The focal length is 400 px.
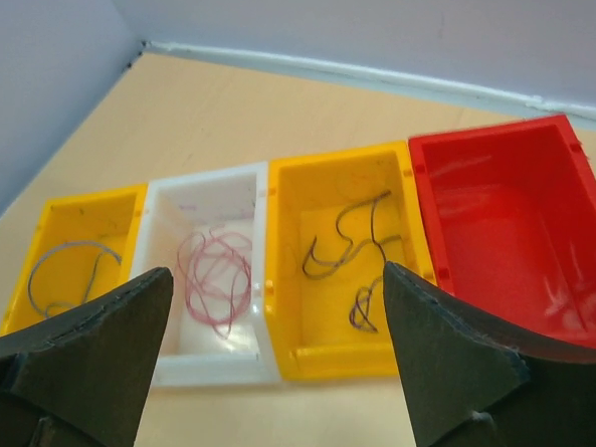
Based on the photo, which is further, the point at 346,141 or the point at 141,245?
the point at 346,141

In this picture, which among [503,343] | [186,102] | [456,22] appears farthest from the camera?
[186,102]

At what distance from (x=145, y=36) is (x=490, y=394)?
747 mm

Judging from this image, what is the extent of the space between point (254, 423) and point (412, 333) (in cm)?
25.6

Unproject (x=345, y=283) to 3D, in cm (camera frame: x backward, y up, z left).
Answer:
(-36.1, -5.4, -4.3)

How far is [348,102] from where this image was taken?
0.47 m

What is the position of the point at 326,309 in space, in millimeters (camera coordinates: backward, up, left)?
(-352, -76, -25)

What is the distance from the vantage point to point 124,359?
104mm

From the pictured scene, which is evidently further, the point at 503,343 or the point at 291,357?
the point at 291,357

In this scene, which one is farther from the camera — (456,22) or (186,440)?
(456,22)

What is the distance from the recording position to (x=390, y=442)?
0.29 meters

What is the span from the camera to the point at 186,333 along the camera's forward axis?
0.37 m

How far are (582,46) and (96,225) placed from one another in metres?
0.51

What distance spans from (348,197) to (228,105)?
0.23 m

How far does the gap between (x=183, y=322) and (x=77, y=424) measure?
309 mm

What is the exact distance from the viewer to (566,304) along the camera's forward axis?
0.31m

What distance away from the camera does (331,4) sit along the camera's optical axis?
0.44 metres

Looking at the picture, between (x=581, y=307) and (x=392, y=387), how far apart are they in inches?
6.06

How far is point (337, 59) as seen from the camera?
0.51 meters

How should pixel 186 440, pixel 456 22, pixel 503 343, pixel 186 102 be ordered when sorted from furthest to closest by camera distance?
1. pixel 186 102
2. pixel 456 22
3. pixel 186 440
4. pixel 503 343

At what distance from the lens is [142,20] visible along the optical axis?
2.069 ft

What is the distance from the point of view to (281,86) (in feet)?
1.69

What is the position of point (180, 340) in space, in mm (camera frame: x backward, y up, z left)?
(-372, -110, 111)
